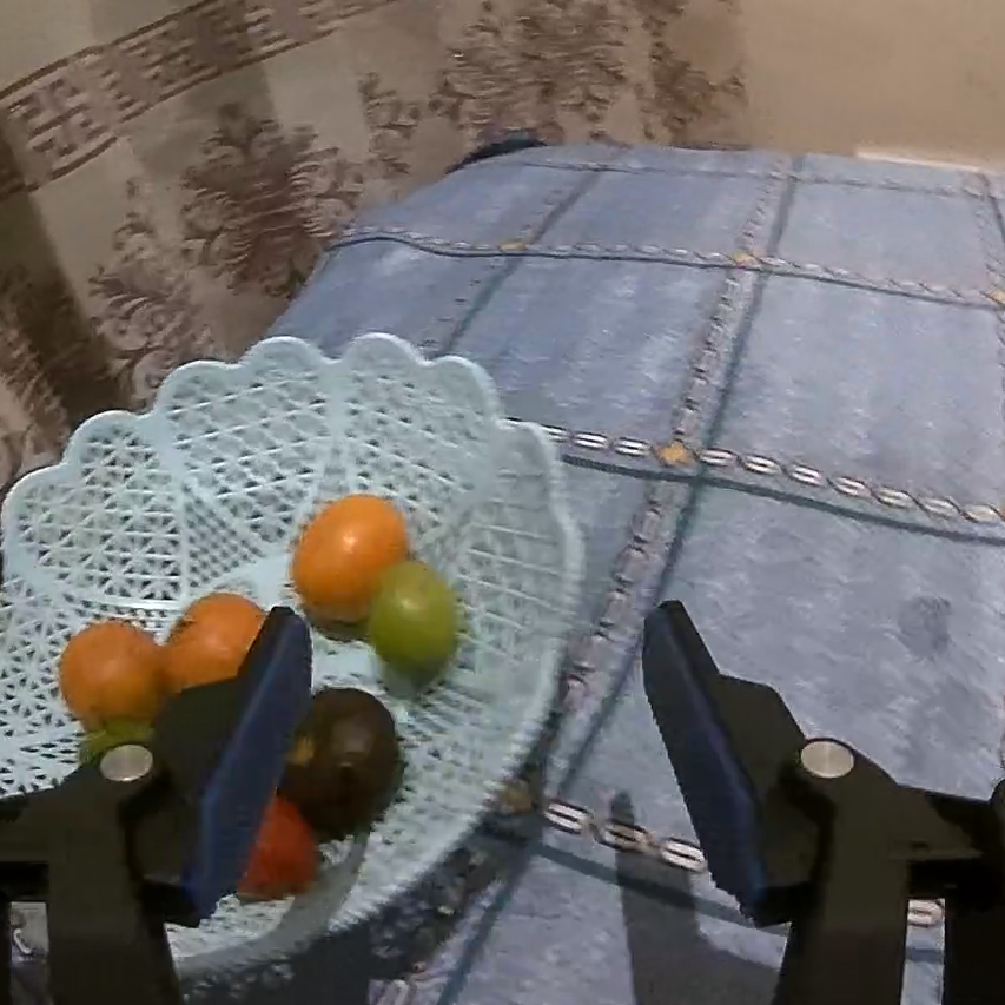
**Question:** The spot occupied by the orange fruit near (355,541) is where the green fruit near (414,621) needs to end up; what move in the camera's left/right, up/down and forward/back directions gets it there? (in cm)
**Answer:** left 1.9; up 2.0; forward 1.9

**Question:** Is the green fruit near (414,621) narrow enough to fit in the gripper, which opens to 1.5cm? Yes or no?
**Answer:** No.

